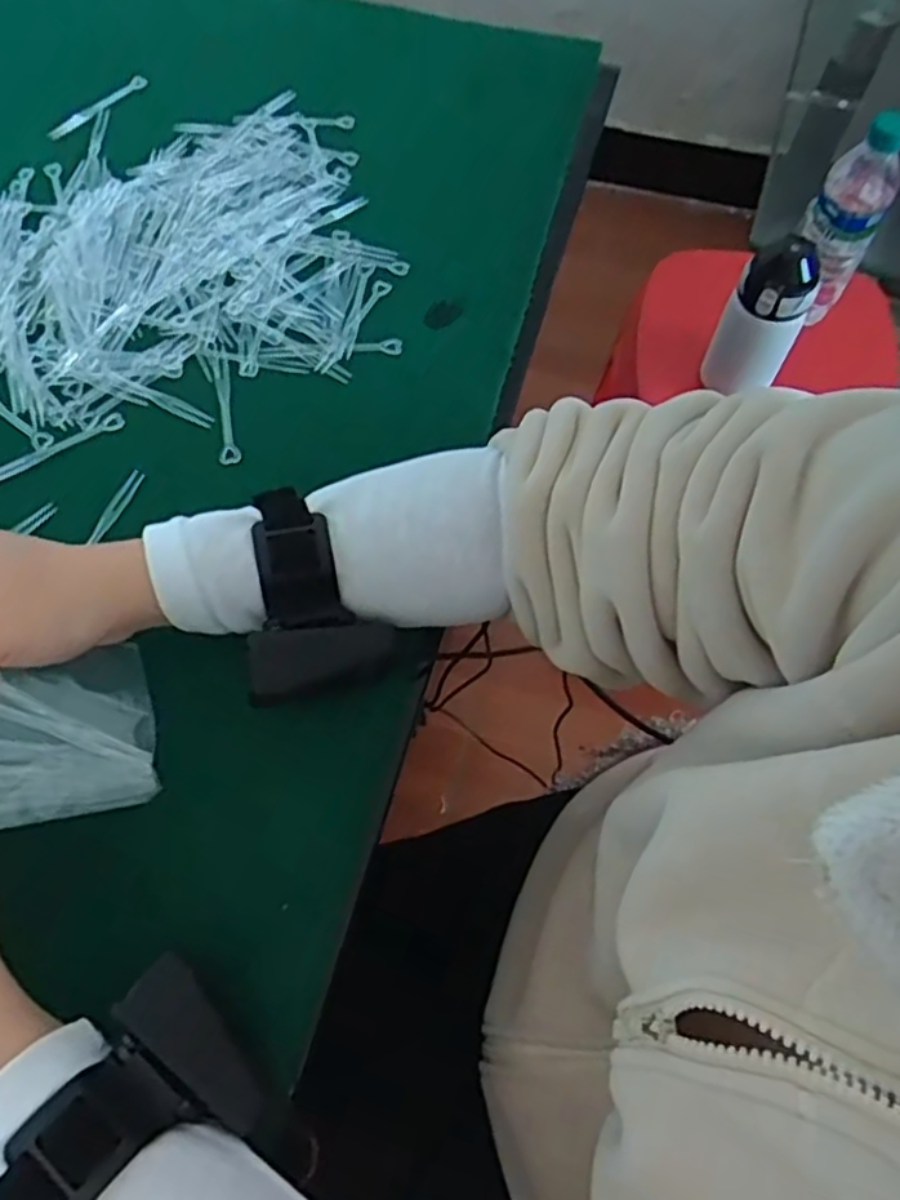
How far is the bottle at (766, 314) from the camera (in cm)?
79.5
